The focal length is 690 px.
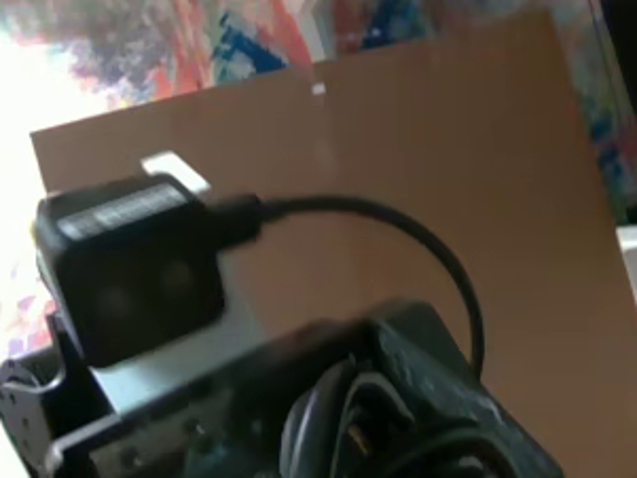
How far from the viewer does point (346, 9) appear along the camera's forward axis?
2428mm

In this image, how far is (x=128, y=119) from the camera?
96.2 cm

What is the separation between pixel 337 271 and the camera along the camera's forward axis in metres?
1.000

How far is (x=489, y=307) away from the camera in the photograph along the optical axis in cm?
103.6

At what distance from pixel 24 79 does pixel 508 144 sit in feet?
6.405

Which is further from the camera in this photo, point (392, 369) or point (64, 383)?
point (64, 383)

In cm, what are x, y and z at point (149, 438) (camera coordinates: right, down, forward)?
(-5.0, 5.9, 20.0)

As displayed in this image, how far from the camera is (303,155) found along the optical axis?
0.998m

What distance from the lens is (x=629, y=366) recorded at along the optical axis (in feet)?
3.540

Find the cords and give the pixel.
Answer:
(377, 470)

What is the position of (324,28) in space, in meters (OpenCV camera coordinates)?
(0.024, -0.787, 2.594)

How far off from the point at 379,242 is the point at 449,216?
114 millimetres

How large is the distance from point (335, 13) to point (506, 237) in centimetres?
166.1

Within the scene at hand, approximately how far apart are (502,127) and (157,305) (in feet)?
3.094

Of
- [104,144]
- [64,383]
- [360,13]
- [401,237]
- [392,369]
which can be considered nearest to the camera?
[392,369]

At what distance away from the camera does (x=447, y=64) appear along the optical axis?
3.427ft

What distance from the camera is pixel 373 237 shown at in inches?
39.75
